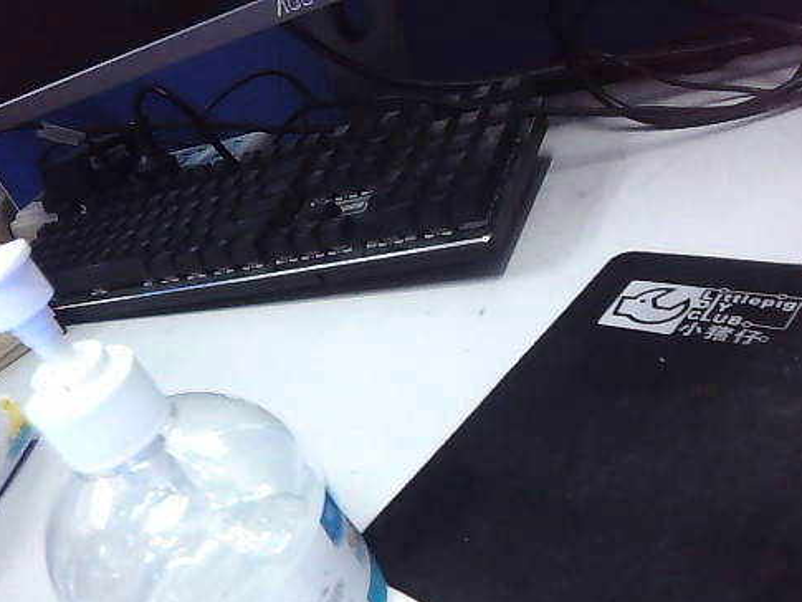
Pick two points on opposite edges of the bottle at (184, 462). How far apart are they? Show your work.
Real size ≈ 7.2 cm
Opposite edges: (47, 554), (263, 410)
Apparent size = √((263 - 47)² + (554 - 410)²) = 260 px
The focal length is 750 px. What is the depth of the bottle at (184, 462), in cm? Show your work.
Depth = focal length · real size / apparent size = 750 · 7.2 / 260 = 20.8 cm
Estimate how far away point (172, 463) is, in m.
0.199
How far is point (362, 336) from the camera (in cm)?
40.2
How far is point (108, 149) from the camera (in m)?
0.670
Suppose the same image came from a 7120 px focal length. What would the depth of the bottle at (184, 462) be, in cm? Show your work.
Depth = focal length · real size / apparent size = 7120 · 7.2 / 260 = 197.2 cm
